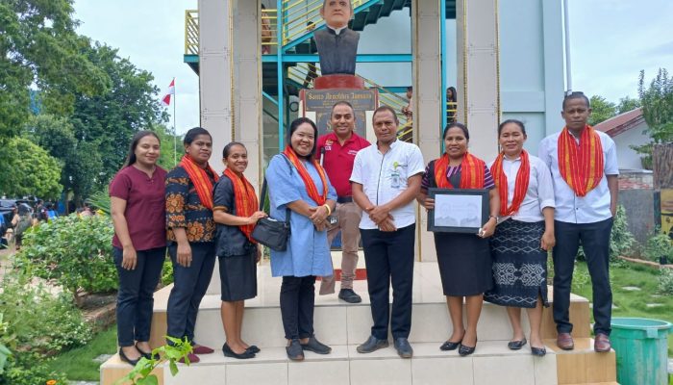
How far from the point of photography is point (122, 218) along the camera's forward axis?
3.36 meters

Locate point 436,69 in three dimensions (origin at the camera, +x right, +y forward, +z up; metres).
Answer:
(1.31, 6.88, 1.61)

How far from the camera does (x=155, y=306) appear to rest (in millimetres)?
4020

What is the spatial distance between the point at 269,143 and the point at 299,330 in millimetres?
10355

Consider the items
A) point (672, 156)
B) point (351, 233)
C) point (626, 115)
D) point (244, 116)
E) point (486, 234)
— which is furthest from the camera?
point (626, 115)

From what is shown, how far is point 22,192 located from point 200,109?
24066 millimetres

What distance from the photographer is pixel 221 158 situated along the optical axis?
462cm

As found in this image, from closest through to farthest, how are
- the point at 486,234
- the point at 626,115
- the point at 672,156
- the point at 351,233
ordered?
the point at 486,234 < the point at 351,233 < the point at 672,156 < the point at 626,115

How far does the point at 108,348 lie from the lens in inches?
198

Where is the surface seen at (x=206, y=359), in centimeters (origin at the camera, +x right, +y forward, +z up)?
(-90, 360, -115)

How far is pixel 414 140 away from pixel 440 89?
0.77 m

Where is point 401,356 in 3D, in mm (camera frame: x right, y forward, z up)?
(437, 3520, -1103)

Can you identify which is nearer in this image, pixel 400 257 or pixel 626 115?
pixel 400 257

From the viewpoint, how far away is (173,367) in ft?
6.25

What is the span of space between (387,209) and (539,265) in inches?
43.5

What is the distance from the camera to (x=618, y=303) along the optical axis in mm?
6594

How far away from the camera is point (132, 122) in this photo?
31.4 m

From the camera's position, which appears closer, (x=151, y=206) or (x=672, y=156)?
(x=151, y=206)

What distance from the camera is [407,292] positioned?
355 cm

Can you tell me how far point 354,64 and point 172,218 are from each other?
391cm

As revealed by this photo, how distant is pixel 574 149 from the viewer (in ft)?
11.8

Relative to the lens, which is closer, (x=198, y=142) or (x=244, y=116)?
(x=198, y=142)

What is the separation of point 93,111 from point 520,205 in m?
30.5
